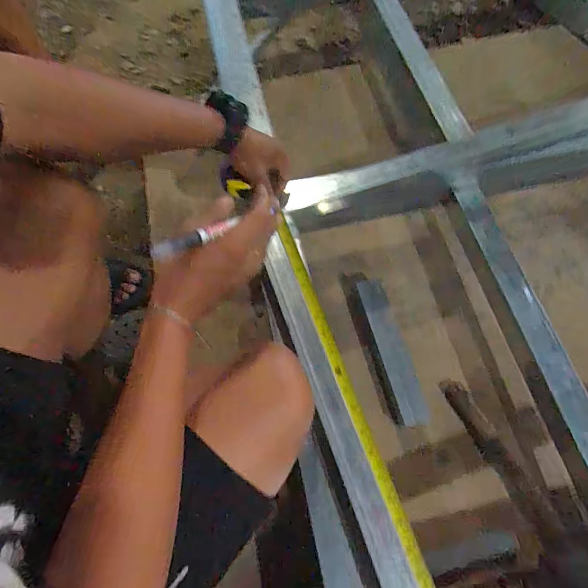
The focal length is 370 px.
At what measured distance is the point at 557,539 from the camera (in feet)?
1.79

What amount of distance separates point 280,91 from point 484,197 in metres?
0.66

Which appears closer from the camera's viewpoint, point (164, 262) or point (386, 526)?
point (164, 262)

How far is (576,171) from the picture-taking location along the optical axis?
0.69 m

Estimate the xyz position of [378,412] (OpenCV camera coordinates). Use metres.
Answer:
(0.156, 0.219, 0.677)

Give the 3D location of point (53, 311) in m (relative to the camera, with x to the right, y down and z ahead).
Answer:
(-0.250, 0.018, 0.379)

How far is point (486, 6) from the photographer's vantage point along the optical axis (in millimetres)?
1264

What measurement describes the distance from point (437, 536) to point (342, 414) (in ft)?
1.11

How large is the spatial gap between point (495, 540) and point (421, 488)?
12.4 centimetres

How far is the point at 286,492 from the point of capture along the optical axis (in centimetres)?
55.0

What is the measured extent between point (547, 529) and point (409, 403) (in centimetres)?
26.4

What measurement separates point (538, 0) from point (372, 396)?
1516mm

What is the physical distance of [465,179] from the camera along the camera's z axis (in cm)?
65.1

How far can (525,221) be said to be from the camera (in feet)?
2.48

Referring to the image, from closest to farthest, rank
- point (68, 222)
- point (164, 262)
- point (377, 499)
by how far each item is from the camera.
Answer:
point (164, 262) → point (68, 222) → point (377, 499)

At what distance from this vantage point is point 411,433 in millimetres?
658

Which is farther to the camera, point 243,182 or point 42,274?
point 243,182

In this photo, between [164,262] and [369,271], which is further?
[369,271]

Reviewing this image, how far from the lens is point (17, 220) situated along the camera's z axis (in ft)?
1.12

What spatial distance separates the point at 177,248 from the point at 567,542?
0.69m

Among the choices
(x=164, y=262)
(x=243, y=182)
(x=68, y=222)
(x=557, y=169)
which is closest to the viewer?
(x=164, y=262)

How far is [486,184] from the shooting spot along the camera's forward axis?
67.4 cm

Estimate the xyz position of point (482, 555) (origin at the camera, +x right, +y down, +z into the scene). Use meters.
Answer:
(0.293, 0.406, 0.567)
